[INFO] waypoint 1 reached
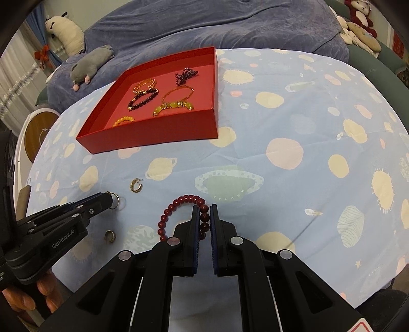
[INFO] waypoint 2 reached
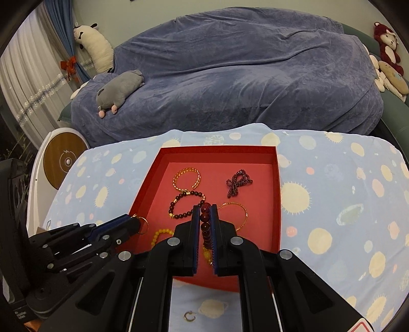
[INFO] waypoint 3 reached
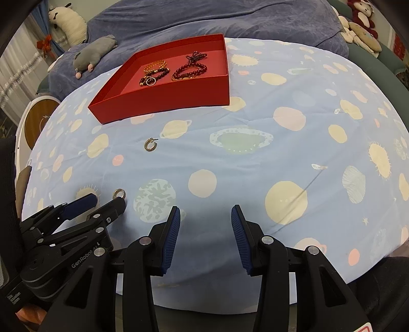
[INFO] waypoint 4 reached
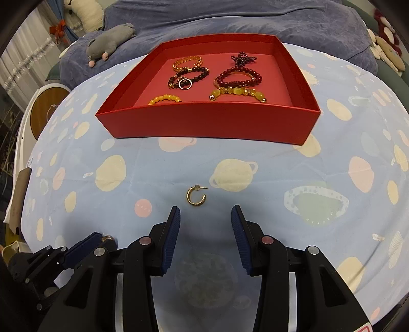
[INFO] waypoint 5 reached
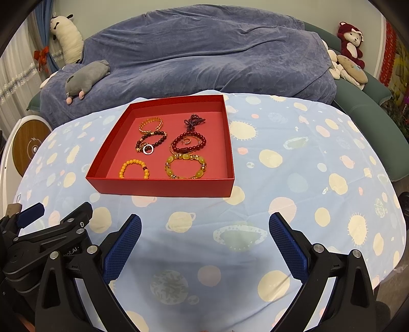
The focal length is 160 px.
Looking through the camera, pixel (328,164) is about 26 centimeters away.
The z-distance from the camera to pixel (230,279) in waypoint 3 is 11 centimeters.
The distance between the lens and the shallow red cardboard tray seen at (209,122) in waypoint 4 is 14 centimeters.
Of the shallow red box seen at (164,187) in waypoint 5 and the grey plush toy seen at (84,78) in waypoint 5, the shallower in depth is the shallow red box.
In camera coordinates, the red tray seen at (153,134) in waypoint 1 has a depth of 20 centimeters.
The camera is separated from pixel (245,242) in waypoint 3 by 8 centimeters.
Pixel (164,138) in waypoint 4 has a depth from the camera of 18 centimeters.
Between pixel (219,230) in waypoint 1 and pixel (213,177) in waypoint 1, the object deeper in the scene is pixel (213,177) in waypoint 1.
